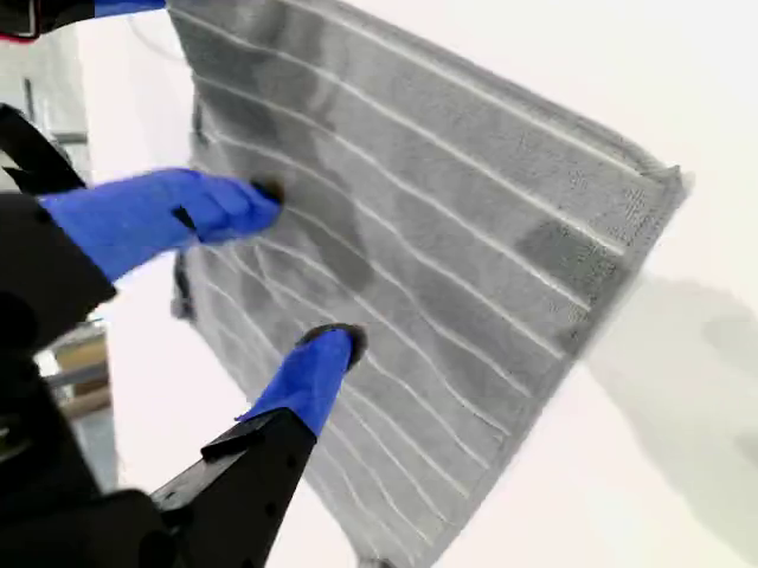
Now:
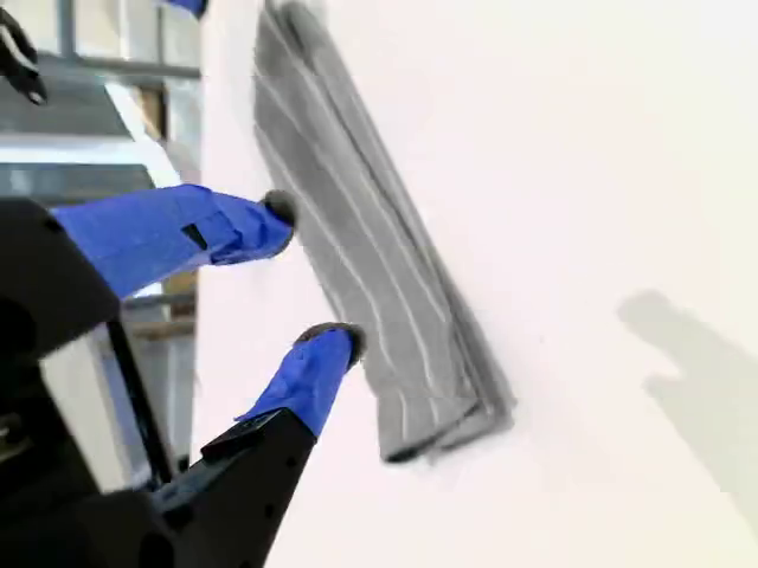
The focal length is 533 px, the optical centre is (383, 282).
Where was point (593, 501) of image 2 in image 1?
[636, 487]
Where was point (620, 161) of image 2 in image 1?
[601, 100]
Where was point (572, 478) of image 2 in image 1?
[606, 468]
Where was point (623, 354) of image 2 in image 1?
[644, 314]
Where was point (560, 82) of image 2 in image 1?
[512, 27]
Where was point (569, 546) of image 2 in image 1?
[615, 545]
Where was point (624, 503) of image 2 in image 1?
[675, 481]
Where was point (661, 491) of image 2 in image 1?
[718, 457]
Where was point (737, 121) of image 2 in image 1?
[736, 25]
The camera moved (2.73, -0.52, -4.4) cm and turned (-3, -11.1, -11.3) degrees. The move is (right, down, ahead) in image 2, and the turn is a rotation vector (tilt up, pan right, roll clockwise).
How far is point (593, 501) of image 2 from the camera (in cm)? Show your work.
In image 1: (636, 487)
Lens distortion: small
Without the rotation = (636, 487) rotated by (3, 11.1, 11.3) degrees = (719, 537)
Parallax in x = 719 - 593 = 126 px
Pixels from centre = 719 - 383 = 336 px
Depth = (focal length × move right - pixels from centre × move ahead) / parallax = (533 × 2.73 - 336 × (-4.4)) / 126 = (1455.09 - (-1478.4)) / 126 = 2933.49 / 126 = 23.3 cm
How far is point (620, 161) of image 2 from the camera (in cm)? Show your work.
In image 1: (601, 100)
Lens distortion: small
Without the rotation = (601, 100) rotated by (3, 11.1, 11.3) degrees = (780, 109)
Parallax in x = 780 - 620 = 160 px
Pixels from centre = 780 - 383 = 397 px
Depth = (focal length × move right - pixels from centre × move ahead) / parallax = (533 × 2.73 - 397 × (-4.4)) / 160 = (1455.09 - (-1746.8)) / 160 = 3201.89 / 160 = 20.0 cm
